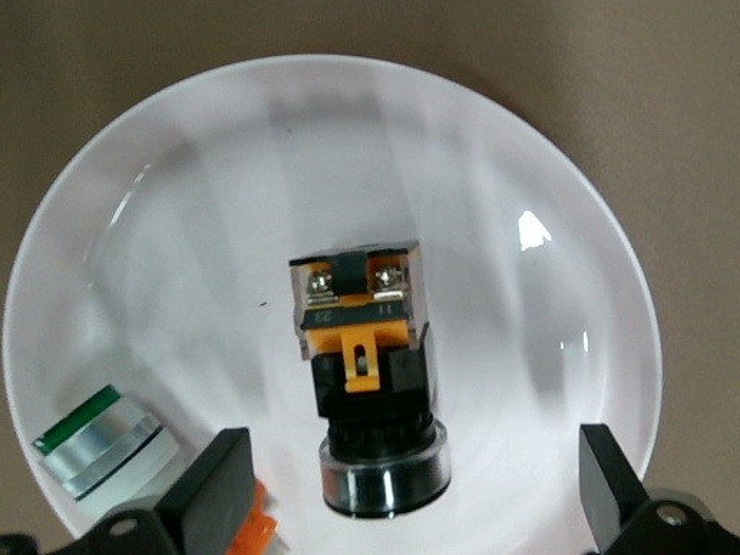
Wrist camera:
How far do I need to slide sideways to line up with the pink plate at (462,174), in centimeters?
right 1.4 centimetres
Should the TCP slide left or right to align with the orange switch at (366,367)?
left
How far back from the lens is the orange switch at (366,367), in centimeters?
13.5 centimetres
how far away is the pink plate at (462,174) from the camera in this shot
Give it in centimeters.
15.8 centimetres
